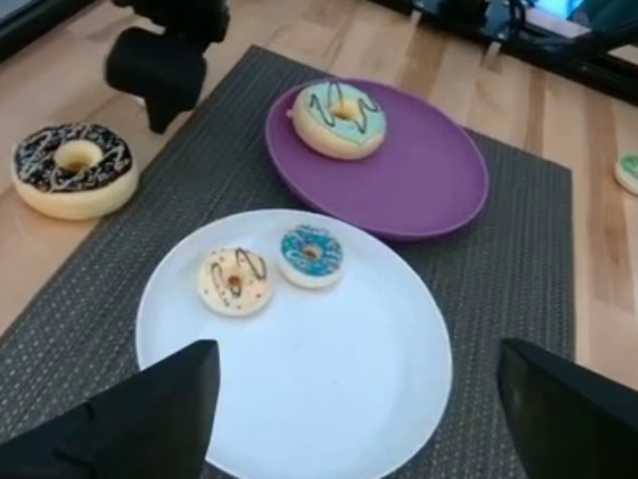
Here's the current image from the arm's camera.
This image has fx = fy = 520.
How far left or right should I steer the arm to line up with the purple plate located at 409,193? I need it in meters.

0.070 m to the right.

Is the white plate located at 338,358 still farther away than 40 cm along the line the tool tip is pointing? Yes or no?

No.

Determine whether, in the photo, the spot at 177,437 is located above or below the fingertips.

Below.

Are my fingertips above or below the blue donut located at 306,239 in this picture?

Below.

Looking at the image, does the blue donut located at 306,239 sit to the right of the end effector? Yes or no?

No.

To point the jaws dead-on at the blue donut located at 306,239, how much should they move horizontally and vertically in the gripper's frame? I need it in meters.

0.018 m to the left; 0.045 m down.

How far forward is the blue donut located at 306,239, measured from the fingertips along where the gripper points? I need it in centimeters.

25.7 cm.

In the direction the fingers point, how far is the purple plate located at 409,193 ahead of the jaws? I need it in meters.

0.347 m.

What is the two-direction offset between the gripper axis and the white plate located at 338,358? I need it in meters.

0.004 m to the right; 0.109 m down.

